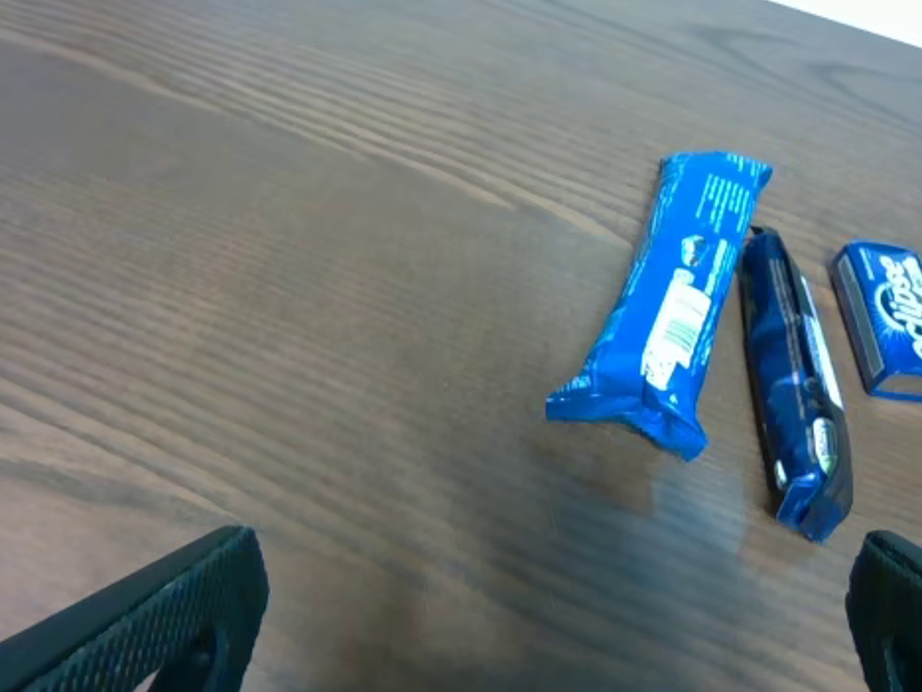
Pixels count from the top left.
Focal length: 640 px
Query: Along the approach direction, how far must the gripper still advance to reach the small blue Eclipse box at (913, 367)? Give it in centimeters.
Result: about 16.2 centimeters
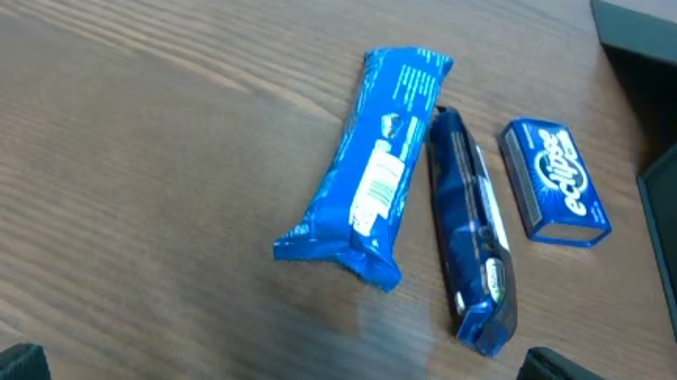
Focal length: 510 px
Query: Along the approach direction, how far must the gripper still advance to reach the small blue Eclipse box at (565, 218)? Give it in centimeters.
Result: about 16.2 centimeters
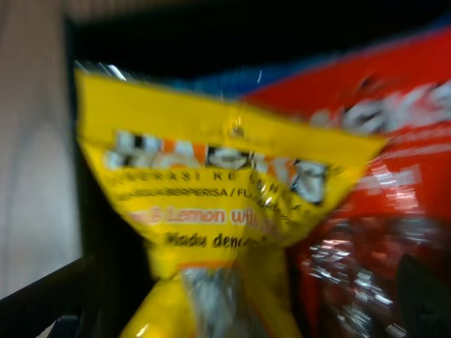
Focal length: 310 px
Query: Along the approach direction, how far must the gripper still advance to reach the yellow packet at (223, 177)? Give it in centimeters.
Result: about 2.9 centimeters
